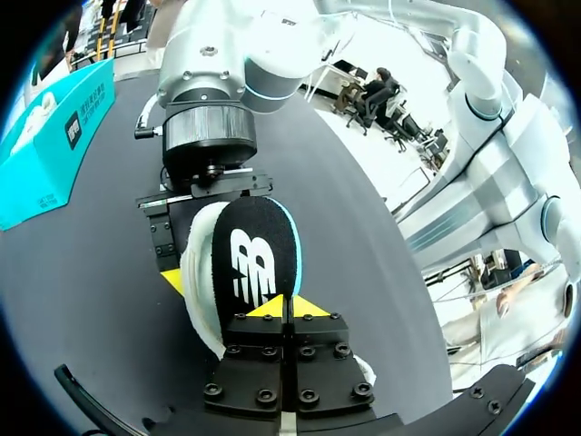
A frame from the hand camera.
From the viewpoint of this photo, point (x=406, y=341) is 10.3 in away.
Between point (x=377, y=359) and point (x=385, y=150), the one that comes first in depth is point (x=377, y=359).
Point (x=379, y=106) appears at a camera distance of 99.9 in.
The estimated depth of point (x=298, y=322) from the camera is 3.2 in.
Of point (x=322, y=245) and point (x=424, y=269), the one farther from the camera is point (x=424, y=269).
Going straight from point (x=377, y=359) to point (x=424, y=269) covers 24.0 in.
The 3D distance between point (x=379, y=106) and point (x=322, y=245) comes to 130.8 in.
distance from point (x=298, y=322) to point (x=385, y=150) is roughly 141.0 in
